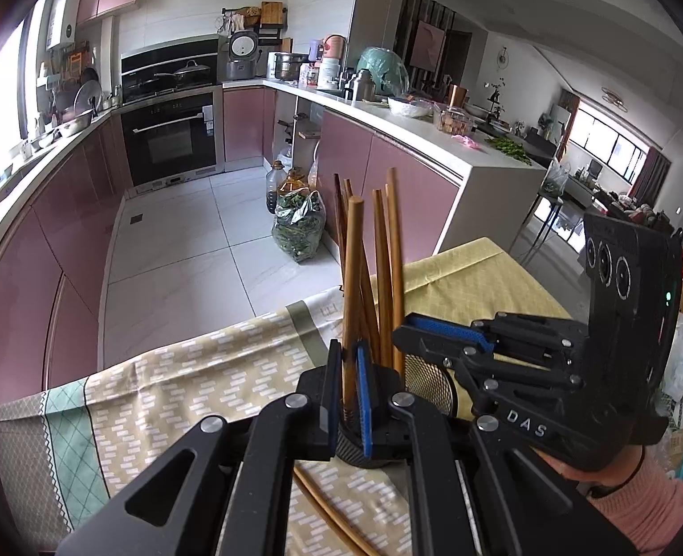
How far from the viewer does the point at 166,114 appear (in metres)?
1.477

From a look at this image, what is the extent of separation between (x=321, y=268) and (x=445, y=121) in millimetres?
942

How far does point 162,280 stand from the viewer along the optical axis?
1.237 m

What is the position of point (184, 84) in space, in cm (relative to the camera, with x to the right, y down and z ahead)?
(-123.5, -149.9, 146.5)

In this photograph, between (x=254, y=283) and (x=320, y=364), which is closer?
(x=320, y=364)

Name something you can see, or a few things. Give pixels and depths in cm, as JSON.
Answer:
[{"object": "single bamboo chopstick", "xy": [352, 292], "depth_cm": 12.8}]

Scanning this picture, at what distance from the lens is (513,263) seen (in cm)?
45.6

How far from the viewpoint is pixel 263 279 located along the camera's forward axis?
134.1 centimetres

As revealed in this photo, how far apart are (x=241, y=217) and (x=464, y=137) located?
1415 millimetres

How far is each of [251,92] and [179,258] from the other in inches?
55.29

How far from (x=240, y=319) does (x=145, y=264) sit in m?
0.744

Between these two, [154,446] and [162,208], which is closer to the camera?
[154,446]

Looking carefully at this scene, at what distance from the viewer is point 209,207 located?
68.03 inches

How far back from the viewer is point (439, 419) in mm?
69

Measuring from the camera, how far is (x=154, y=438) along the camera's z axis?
0.611 feet

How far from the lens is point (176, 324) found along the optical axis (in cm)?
108.2

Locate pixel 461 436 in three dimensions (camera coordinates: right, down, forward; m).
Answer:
(0.036, 0.048, 0.067)

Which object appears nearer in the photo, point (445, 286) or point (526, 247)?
point (445, 286)
